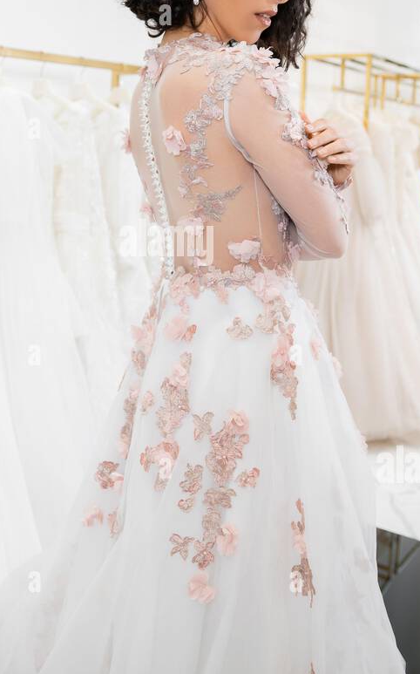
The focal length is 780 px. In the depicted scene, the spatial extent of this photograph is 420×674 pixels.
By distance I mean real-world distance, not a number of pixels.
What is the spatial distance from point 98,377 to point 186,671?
140cm

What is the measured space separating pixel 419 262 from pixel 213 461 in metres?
3.63

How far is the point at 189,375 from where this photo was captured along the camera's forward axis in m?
1.43

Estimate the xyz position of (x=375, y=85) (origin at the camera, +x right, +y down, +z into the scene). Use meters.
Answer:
(1.06, -1.61, 4.99)

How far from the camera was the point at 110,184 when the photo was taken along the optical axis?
282cm

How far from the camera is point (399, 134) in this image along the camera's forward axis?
179 inches

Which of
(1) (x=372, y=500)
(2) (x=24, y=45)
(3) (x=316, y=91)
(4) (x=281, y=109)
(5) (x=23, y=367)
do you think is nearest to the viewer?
(4) (x=281, y=109)

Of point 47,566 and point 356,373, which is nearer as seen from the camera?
point 47,566

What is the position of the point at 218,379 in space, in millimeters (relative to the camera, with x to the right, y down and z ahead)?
(14, 75, 1413)

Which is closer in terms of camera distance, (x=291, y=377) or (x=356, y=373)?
(x=291, y=377)

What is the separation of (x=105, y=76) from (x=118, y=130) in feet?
2.25

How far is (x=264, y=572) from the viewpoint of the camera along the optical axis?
4.54 ft

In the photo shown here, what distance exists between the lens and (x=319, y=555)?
1404mm

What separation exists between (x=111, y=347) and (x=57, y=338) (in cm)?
25

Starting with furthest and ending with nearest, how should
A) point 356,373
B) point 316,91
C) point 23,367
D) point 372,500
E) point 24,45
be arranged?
1. point 316,91
2. point 356,373
3. point 24,45
4. point 23,367
5. point 372,500

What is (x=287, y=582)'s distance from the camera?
1397 millimetres

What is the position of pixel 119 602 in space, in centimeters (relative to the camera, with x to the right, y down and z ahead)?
(-16, 47, 142)

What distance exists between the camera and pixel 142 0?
1553mm

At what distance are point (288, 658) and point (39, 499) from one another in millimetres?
1188

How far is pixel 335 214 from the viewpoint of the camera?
54.0 inches

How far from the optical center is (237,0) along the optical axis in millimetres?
1424

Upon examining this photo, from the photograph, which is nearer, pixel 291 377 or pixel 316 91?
pixel 291 377

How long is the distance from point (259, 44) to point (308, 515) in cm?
105
